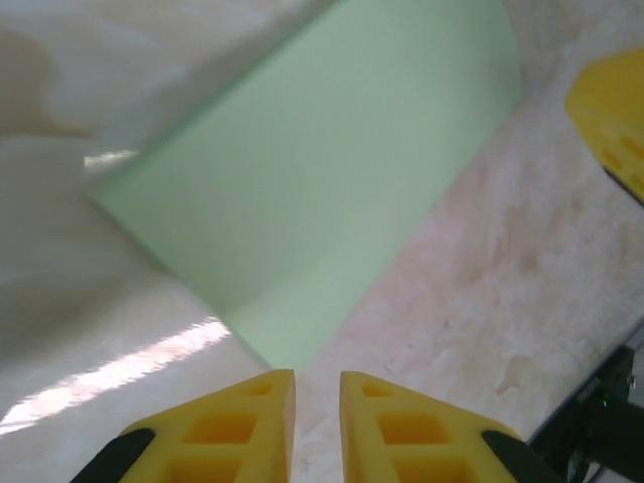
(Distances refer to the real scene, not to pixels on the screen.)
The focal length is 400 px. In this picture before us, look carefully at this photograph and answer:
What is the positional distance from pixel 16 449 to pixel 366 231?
134 mm

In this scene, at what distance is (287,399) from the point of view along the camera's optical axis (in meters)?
0.077

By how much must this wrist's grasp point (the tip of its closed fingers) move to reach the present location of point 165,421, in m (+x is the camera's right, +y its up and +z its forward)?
(-0.026, 0.004, -0.027)

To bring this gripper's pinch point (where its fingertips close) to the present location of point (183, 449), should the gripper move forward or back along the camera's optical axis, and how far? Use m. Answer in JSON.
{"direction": "back", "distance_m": 0.035}

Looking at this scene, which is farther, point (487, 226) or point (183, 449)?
point (487, 226)

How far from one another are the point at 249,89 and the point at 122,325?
0.082 meters

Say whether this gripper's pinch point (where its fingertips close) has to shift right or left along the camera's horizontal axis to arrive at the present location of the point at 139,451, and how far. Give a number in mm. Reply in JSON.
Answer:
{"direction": "left", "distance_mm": 27}

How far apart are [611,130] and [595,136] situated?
0.59 inches

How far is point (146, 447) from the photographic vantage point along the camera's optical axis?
0.196 feet

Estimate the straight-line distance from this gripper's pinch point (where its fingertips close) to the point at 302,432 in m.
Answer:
0.085

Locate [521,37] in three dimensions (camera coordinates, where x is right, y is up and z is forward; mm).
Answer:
(109, 110, 208)

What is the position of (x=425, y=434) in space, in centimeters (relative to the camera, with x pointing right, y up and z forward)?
(2.0, -3.4, 7.2)

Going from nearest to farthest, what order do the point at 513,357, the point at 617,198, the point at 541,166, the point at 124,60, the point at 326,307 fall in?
the point at 124,60 → the point at 326,307 → the point at 541,166 → the point at 513,357 → the point at 617,198

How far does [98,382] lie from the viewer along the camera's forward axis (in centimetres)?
11.5

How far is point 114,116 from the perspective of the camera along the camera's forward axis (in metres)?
0.105

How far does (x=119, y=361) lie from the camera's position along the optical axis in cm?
11.7

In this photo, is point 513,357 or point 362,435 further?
point 513,357

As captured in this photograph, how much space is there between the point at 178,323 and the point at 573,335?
0.334m

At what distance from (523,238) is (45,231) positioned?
249 millimetres

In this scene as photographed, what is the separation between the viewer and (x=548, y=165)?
0.250 metres

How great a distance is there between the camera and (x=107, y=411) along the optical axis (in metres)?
0.118

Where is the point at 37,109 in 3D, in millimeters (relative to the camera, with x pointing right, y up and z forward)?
(-67, 33, 95)

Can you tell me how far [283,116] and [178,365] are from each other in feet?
0.294

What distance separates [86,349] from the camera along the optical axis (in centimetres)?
11.1

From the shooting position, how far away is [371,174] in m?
0.163

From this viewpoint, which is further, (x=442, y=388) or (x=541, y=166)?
(x=541, y=166)

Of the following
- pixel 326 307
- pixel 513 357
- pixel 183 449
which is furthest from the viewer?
pixel 513 357
